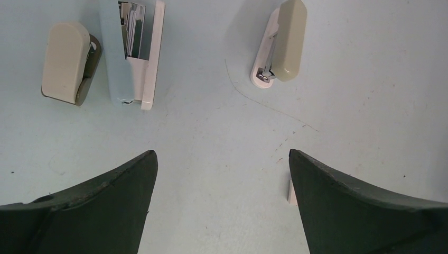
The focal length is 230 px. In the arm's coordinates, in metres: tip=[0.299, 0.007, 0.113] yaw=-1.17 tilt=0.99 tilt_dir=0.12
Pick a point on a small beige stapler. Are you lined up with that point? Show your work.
Small beige stapler: at (73, 47)
Going straight down, the gripper lands at: (185, 148)
Offset right in the picture ≈ -0.096 m
Offset up in the picture ≈ 0.076 m
Picture right, in the arm's axes = (cos(yaw), sin(yaw)) = (cos(-1.17), sin(-1.17)) = (0.390, -0.921)
Picture up, in the arm's axes = (-sin(yaw), cos(yaw)) = (0.921, 0.390)
Move = offset right × picture right + offset up × picture up = -0.096 × (0.390, -0.921) + 0.076 × (0.921, 0.390) = (0.033, 0.118) m
Goal = tip + move = (0.299, 0.007) + (0.033, 0.118) = (0.332, 0.125) m
Length of the move = √(0.033² + 0.118²) = 0.123 m
Lined up (within 0.02 m)? 0.123 ≥ 0.02, so no
